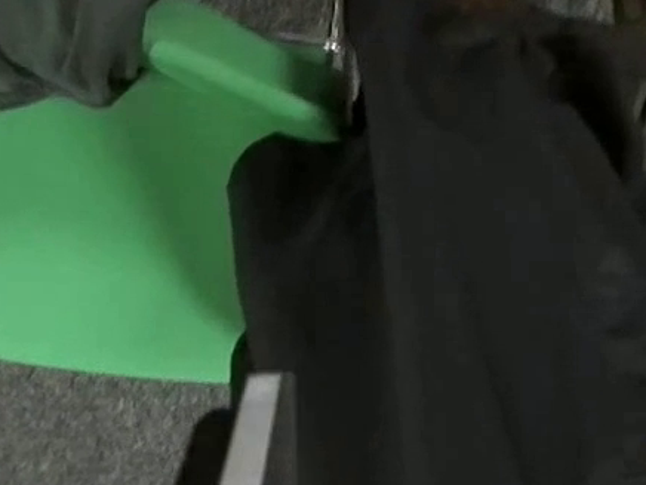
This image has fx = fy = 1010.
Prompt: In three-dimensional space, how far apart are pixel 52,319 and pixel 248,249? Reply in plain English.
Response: About 554 millimeters.

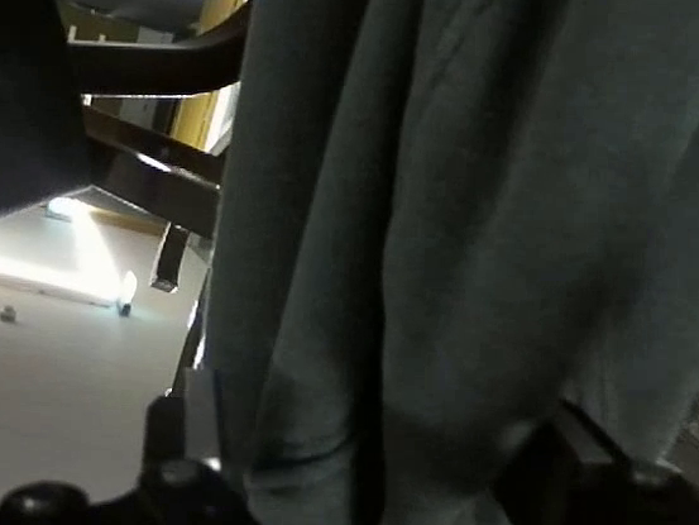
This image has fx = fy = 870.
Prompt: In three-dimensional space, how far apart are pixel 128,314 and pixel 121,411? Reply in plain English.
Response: About 2149 millimeters.

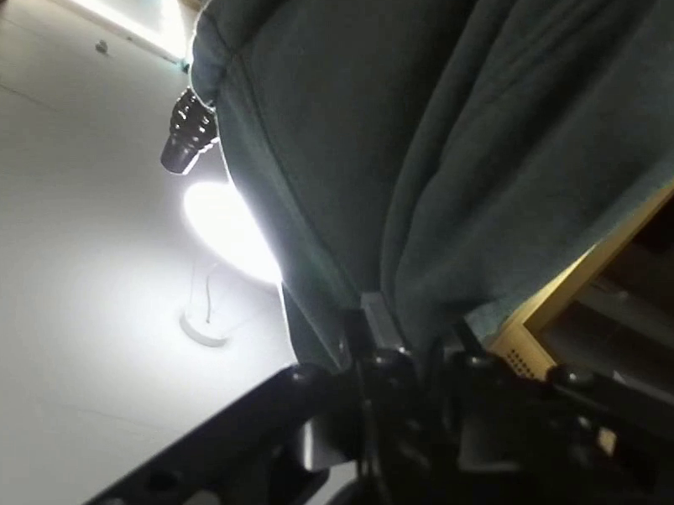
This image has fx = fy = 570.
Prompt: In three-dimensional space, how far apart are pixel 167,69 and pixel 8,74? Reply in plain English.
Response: About 2284 millimeters.

